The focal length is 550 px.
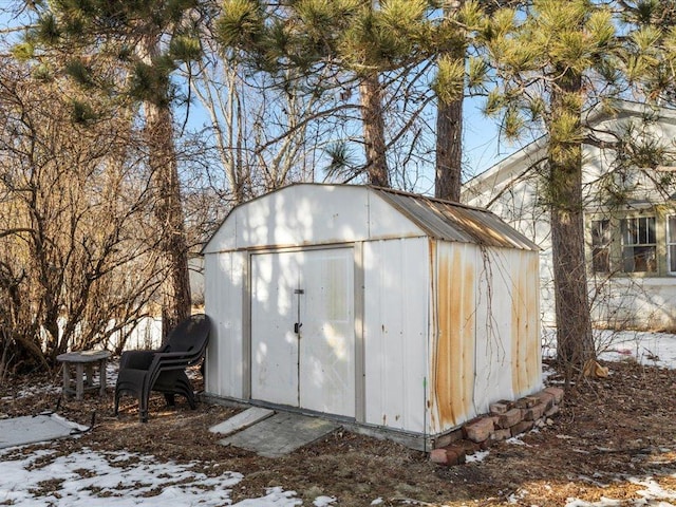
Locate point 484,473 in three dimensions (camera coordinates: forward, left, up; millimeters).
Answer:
(4016, -1069, -1609)

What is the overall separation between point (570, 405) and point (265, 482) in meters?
3.78

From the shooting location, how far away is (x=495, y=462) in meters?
4.27

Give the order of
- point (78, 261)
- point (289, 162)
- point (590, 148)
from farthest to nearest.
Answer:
point (289, 162), point (590, 148), point (78, 261)

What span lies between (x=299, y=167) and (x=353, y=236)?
12255 mm

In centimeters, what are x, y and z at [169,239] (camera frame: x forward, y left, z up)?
(831, 255, 22)

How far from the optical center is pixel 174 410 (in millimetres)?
5879

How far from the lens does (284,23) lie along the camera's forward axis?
17.0 ft

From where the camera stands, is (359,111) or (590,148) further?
(590,148)

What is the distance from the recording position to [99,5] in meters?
5.12

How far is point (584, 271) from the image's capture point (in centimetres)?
718

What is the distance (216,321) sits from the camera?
20.1 ft

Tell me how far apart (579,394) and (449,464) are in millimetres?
3048

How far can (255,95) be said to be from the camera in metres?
17.0

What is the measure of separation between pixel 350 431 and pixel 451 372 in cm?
103

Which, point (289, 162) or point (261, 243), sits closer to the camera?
point (261, 243)

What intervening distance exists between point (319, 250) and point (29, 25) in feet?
13.5

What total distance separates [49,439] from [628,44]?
625 centimetres

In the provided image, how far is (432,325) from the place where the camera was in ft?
14.3

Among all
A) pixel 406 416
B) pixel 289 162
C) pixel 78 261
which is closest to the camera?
pixel 406 416

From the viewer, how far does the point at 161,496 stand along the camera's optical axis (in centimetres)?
355

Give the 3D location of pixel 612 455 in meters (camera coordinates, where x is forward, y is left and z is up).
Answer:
(4.48, -2.23, -1.65)

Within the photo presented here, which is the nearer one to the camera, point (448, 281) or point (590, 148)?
point (448, 281)
